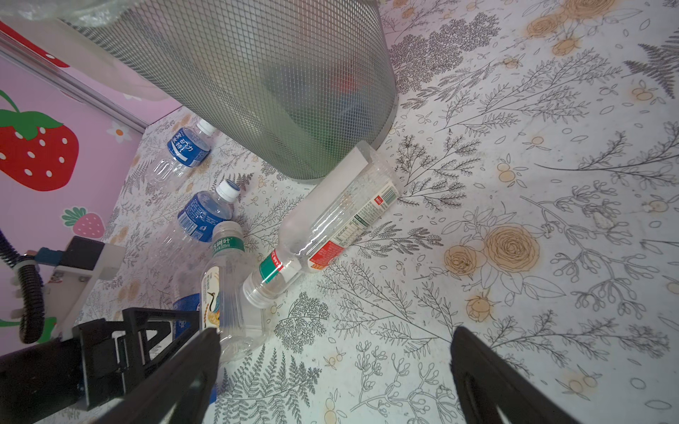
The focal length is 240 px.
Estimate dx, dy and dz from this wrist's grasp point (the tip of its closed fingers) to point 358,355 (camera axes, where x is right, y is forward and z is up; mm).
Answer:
(23, 139, -87)

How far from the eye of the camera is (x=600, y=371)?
0.526 ft

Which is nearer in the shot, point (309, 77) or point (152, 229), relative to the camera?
point (309, 77)

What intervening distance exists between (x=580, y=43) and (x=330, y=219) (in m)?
0.304

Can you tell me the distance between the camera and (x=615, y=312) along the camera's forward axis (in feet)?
0.547

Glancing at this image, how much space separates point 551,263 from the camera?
0.628ft

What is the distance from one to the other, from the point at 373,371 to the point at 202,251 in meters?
0.330

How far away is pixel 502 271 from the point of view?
0.204m

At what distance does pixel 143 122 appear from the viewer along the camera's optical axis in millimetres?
776

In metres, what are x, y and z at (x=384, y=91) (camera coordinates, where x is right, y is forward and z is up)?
(0.056, 0.275, 0.125)

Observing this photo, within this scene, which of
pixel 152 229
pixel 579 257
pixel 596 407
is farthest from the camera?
pixel 152 229

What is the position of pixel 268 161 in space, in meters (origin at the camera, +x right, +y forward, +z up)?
(-0.083, 0.296, 0.053)

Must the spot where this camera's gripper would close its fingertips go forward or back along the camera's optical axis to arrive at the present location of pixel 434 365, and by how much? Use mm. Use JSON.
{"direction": "forward", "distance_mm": 108}

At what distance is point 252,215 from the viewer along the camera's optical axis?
37.9 cm

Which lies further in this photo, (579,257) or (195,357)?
(579,257)

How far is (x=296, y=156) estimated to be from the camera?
27.3 cm

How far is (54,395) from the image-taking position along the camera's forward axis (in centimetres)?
19.2

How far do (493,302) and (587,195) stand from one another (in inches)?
4.45

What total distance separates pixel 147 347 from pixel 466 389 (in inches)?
10.79

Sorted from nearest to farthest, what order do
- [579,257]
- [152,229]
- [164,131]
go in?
1. [579,257]
2. [152,229]
3. [164,131]

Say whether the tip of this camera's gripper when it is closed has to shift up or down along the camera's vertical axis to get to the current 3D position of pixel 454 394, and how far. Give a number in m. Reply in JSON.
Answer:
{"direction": "down", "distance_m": 0.091}

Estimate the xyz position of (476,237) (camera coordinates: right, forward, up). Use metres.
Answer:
(0.132, 0.222, -0.027)

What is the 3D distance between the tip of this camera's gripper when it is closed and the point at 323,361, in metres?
0.184

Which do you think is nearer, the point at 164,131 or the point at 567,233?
the point at 567,233

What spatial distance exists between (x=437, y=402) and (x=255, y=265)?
0.835 ft

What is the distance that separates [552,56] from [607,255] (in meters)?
0.197

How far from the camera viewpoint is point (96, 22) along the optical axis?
0.428 ft
